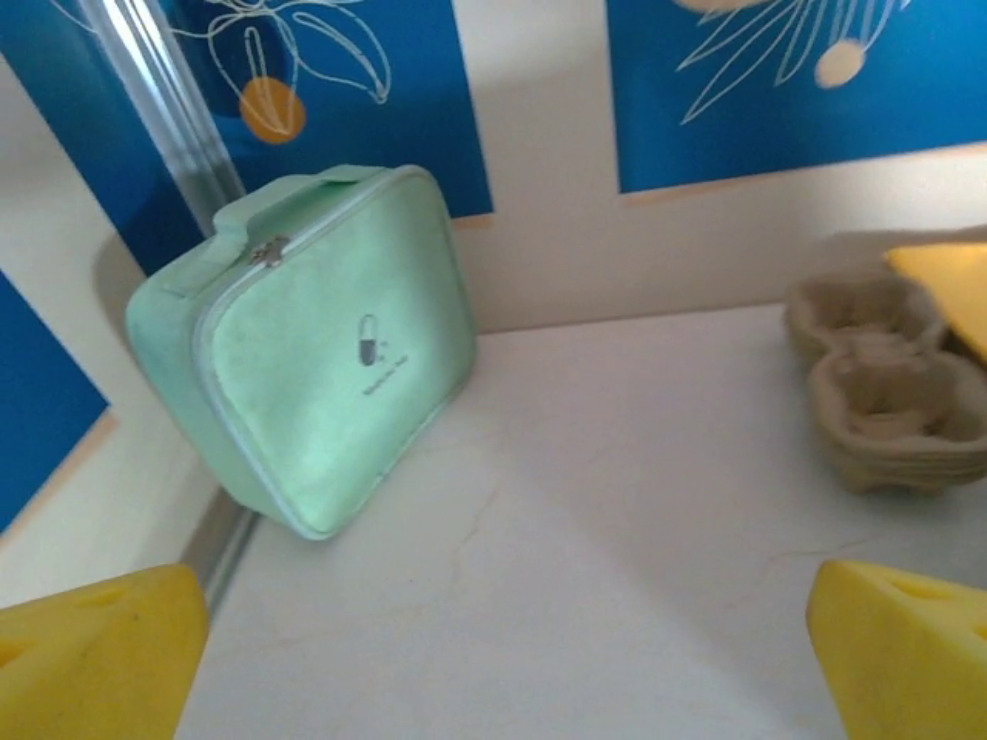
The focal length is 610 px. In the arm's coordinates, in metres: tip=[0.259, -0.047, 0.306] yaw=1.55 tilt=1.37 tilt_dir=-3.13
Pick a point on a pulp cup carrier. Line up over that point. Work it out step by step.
Pulp cup carrier: at (887, 380)
Going straight down, the gripper lands: below the image
Gap right in the image ≈ 0.246 m
Gap up in the image ≈ 0.288 m
Image right, in the arm's axes = (cos(yaw), sin(yaw)) = (cos(1.55), sin(1.55)) = (0.021, 1.000)
Image up, in the arm's axes = (-sin(yaw), cos(yaw)) = (-1.000, 0.021)
Move = gap right × image right + gap up × image up = 0.246 × (0.021, 1.000) + 0.288 × (-1.000, 0.021) = (-0.283, 0.252) m
New position = tip + move = (0.259, -0.047) + (-0.283, 0.252) = (-0.024, 0.205) m
Length of the move = √((-0.283)² + 0.252²) = 0.379 m
Lined up before moving (within 0.02 m)? 0.379 ≥ 0.02, so no
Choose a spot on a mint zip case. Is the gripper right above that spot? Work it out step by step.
Mint zip case: at (310, 346)
Going straight down, the gripper lands: below the image
Gap right in the image ≈ -0.155 m
Gap up in the image ≈ 0.292 m
Image right, in the arm's axes = (cos(yaw), sin(yaw)) = (cos(1.55), sin(1.55)) = (0.021, 1.000)
Image up, in the arm's axes = (-sin(yaw), cos(yaw)) = (-1.000, 0.021)
Move = gap right × image right + gap up × image up = -0.155 × (0.021, 1.000) + 0.292 × (-1.000, 0.021) = (-0.295, -0.149) m
New position = tip + move = (0.259, -0.047) + (-0.295, -0.149) = (-0.036, -0.196) m
Length of the move = √((-0.295)² + (-0.149)²) = 0.330 m
Lined up (within 0.02 m)? 0.330 ≥ 0.02, so no
